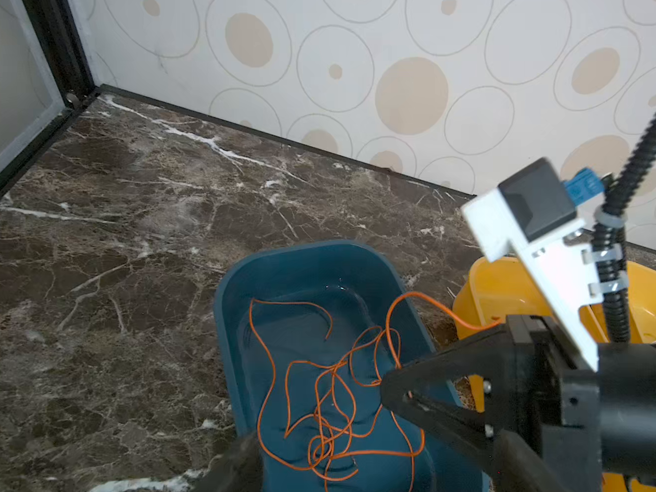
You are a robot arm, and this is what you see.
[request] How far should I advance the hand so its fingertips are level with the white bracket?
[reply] 6.3 cm.
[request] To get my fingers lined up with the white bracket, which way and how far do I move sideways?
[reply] Right: 8.0 cm.
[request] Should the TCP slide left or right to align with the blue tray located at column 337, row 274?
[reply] Left.
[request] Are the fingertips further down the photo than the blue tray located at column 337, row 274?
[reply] Yes.
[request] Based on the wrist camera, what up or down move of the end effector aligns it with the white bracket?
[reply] Up: 2.2 cm.
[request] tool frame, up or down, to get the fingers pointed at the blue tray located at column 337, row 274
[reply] Down.
